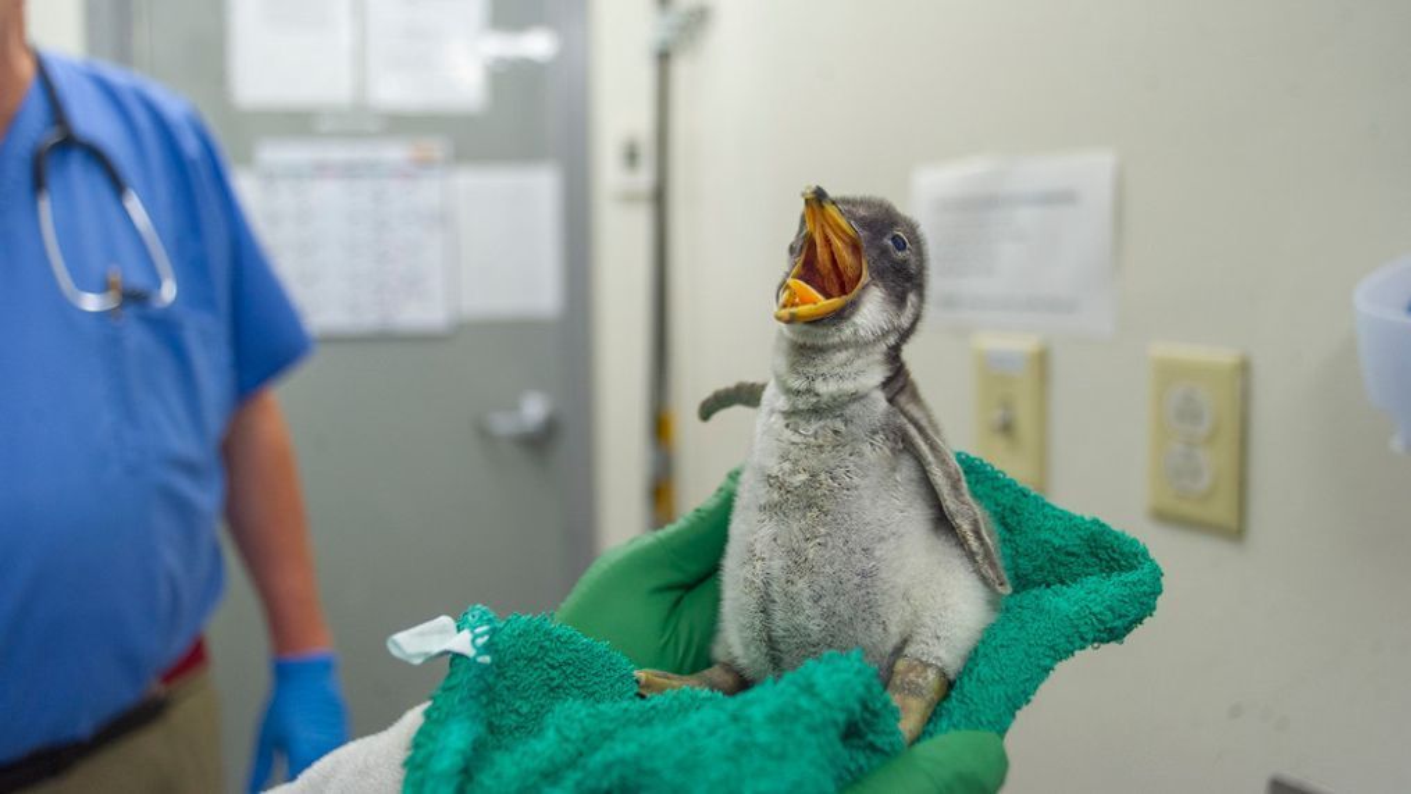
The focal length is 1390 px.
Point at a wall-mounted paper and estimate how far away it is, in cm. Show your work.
Position in the image: (357, 231)
Opposite edges: (273, 141), (451, 327)
Span in pixels = sqrt((451 - 273)**2 + (327 - 141)**2) = 257 px
Physical span ~ 33.6 cm
Depth = focal length * physical span / span in pixels = 1390 * 33.6 / 257 = 181.7 cm
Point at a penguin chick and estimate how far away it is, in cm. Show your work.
Position in the image: (850, 484)
Opposite edges: (845, 200), (909, 741)
Span in pixels = sqrt((909 - 845)**2 + (741 - 200)**2) = 545 px
Physical span ~ 23.8 cm
Depth = focal length * physical span / span in pixels = 1390 * 23.8 / 545 = 60.7 cm
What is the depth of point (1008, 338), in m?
0.903
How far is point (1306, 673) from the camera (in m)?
0.826
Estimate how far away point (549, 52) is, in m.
1.908
